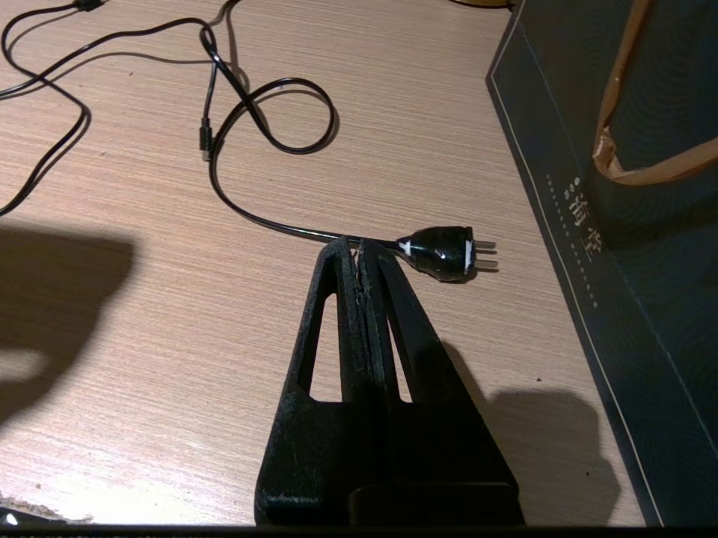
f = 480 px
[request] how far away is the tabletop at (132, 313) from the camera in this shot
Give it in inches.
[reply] It's about 10.6 inches away.
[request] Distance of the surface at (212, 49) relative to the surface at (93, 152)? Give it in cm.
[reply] That's roughly 11.2 centimeters.
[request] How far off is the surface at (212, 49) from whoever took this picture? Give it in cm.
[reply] 34.1 centimeters from the camera.
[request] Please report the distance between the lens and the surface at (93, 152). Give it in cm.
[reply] Approximately 32.4 centimeters.
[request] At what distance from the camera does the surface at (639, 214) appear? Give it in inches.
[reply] It's 9.3 inches away.
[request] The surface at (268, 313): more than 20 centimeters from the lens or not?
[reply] yes
